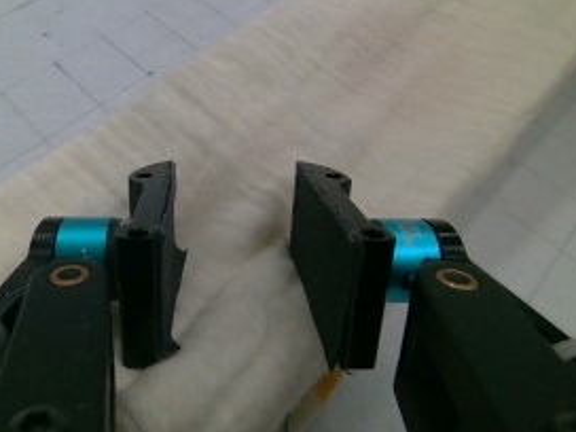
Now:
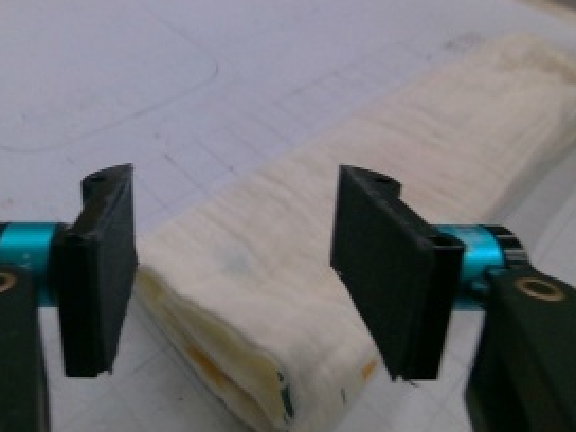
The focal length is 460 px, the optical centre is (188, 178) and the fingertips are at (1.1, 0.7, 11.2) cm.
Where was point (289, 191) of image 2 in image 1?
[210, 119]
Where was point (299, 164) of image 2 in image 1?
[232, 64]
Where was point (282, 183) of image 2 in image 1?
[201, 103]
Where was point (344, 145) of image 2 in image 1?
[304, 24]
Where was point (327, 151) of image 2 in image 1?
[277, 38]
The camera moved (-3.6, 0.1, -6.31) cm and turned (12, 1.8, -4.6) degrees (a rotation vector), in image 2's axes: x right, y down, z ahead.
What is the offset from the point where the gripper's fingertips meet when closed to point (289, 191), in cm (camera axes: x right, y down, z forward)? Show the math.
Match in image 1: (210, 119)
Lens distortion: small
Without the rotation = (210, 119) rotated by (-12, -1.8, 4.6) degrees = (196, 217)
Disparity in x = 196 - 289 = -93 px
Pixels from centre = 196 - 188 = 8 px
Depth = (focal length * move right - pixels from centre * move ahead) / disparity = (460 * (-3.6) - 8 * (-6.31)) / (-93) = (-1656 - (-50.48)) / (-93) = -1605.52 / (-93) = 17.3 cm
Right of the camera = (x - centre x) * depth / focal length = (289 - 188) * 17.3 / 460 = 3.8 cm
Down from the camera = (y - centre y) * depth / focal length = (191 - 178) * 17.3 / 460 = 0.5 cm
Offset = (right, down, depth) - fingertips = (3.8, 0.5, 17.3) - (1.1, 0.7, 11.2) = (2.7, -0.2, 6.1) cm
Is that point where the fingertips would close? no
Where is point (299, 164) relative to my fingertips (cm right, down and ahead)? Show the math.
Match in image 1: (232, 64)
Lens distortion: small
Without the rotation = (232, 64) rotated by (-12, -1.8, 4.6) degrees = (221, 166)
Disparity in x = 221 - 299 = -78 px
Pixels from centre = 221 - 188 = 33 px
Depth = (focal length * move right - pixels from centre * move ahead) / disparity = (460 * (-3.6) - 33 * (-6.31)) / (-78) = (-1656 - (-208.23)) / (-78) = -1447.77 / (-78) = 18.6 cm
Right of the camera = (x - centre x) * depth / focal length = (299 - 188) * 18.6 / 460 = 4.5 cm
Down from the camera = (y - centre y) * depth / focal length = (164 - 178) * 18.6 / 460 = -0.6 cm
Offset = (right, down, depth) - fingertips = (4.5, -0.6, 18.6) - (1.1, 0.7, 11.2) = (3.4, -1.3, 7.4) cm
Is that point where the fingertips would close? no
